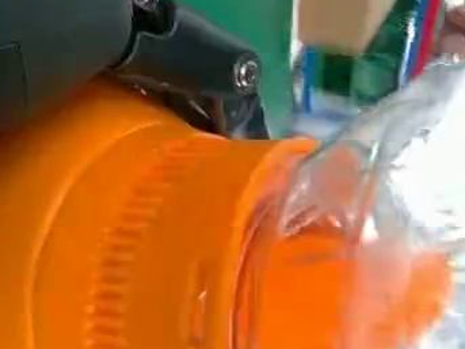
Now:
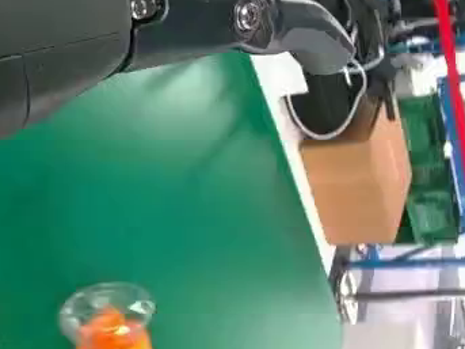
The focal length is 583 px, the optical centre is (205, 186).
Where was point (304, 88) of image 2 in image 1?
out of view
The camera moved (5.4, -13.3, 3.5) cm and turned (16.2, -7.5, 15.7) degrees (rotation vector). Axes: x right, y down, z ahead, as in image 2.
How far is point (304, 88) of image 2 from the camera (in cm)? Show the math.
Match in image 1: out of view, so can't triangulate
Depth by eye: about 90.4 cm
